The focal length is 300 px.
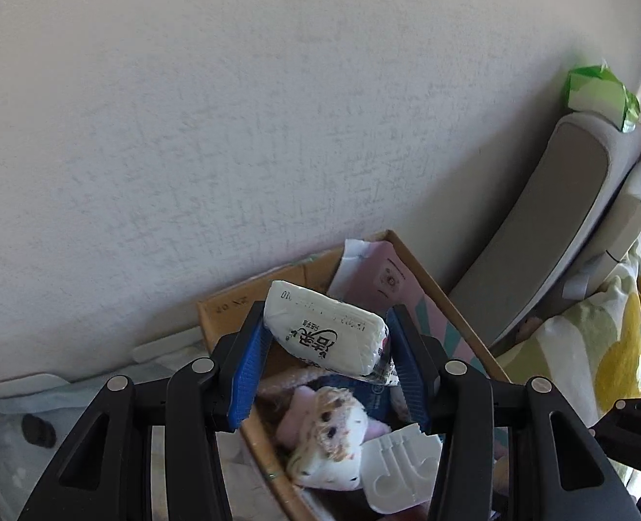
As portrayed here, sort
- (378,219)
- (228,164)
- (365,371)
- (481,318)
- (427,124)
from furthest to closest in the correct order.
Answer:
(481,318) → (378,219) → (427,124) → (228,164) → (365,371)

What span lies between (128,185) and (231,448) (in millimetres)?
223

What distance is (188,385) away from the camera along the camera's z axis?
70 mm

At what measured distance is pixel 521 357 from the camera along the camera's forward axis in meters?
0.376

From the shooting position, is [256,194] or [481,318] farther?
[481,318]

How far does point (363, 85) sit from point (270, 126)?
0.070m

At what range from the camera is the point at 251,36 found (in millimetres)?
121

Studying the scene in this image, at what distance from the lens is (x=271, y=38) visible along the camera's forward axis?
12.7 centimetres

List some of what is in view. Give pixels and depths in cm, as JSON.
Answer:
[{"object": "white tissue pack", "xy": [324, 338], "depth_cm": 10.2}, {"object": "cardboard box", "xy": [228, 306], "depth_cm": 23.9}]

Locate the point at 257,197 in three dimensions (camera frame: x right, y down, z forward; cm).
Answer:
(-4.5, -4.4, 20.6)

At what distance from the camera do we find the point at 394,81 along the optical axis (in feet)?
0.605

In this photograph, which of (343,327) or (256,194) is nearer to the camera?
(343,327)

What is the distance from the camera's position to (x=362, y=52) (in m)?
0.157

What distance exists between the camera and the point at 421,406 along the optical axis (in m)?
0.071

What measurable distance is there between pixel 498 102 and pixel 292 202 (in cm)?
25.6

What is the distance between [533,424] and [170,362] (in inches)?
11.78

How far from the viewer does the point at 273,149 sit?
18.4 cm

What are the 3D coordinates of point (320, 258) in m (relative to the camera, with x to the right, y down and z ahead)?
(0.000, -0.002, 0.256)
